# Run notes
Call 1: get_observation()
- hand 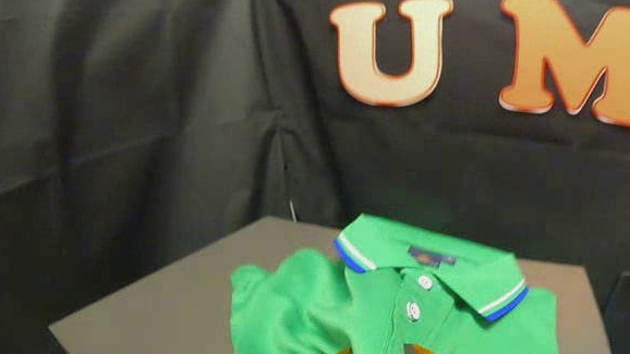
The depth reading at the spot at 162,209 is 758 millimeters.
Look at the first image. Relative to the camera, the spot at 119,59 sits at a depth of 609 millimeters.
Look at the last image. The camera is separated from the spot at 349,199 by 975 millimeters.
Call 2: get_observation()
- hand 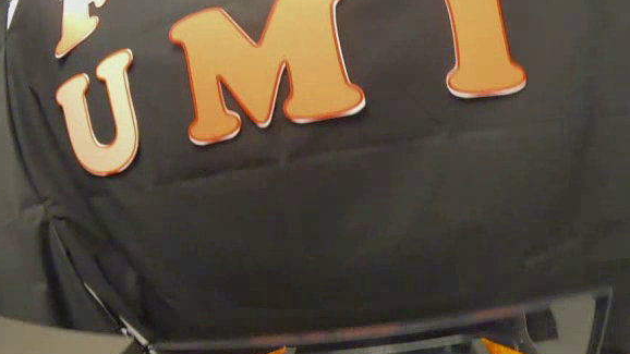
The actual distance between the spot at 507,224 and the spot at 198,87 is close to 734 millimeters.
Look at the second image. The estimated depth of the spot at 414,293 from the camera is 730 millimeters.
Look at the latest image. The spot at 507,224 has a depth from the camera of 660 millimeters.
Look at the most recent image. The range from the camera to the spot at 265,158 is 705 millimeters.
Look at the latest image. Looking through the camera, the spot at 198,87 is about 686 millimeters away.
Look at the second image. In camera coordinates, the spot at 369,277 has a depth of 738 millimeters.
